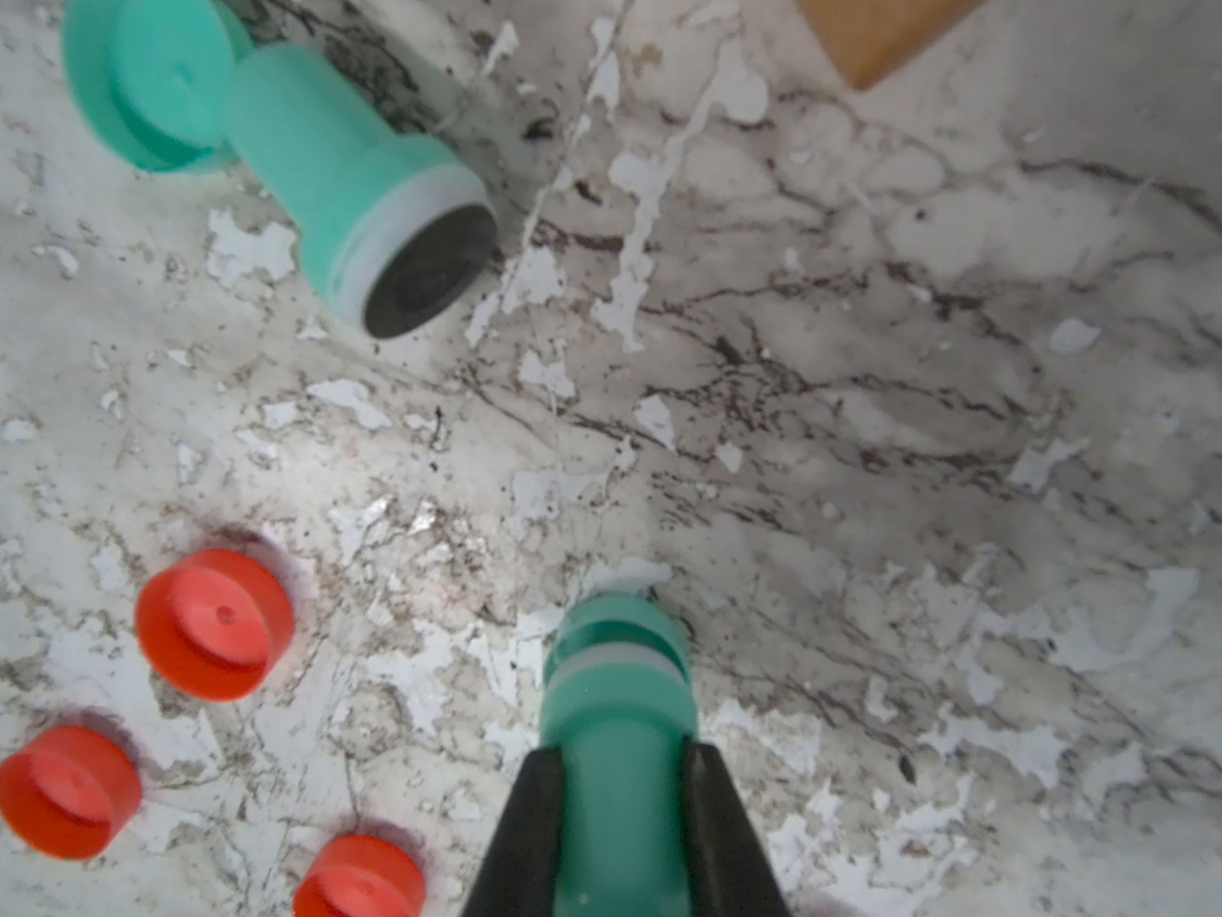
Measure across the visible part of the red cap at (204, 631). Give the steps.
True size ≈ 2.9 cm
Endpoints: (167, 681), (256, 562)
Size in the image = sqrt((256 - 167)^2 + (681 - 562)^2) = 149 px
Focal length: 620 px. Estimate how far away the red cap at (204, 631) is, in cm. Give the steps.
Distance from the camera = focal length * true size / size in the image = 620 * 2.9 / 149 = 12.1 cm
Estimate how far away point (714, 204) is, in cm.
9.6
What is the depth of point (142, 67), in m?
0.10
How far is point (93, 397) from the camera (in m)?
0.11
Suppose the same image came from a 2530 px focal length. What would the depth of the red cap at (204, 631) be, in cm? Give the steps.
Distance from the camera = focal length * true size / size in the image = 2530 * 2.9 / 149 = 49.2 cm
